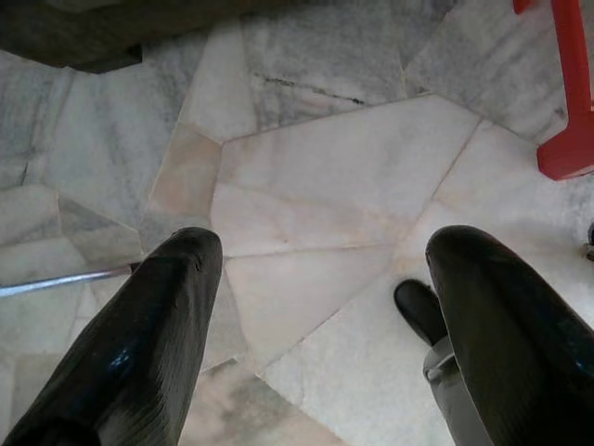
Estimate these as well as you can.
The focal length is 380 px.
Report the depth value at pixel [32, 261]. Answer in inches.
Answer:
33.1
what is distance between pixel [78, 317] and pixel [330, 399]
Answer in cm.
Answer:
56.3
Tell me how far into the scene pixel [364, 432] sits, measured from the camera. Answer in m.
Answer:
0.662
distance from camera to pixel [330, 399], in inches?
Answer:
26.6
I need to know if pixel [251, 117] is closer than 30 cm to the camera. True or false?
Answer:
False
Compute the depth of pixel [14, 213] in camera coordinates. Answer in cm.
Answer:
85.6
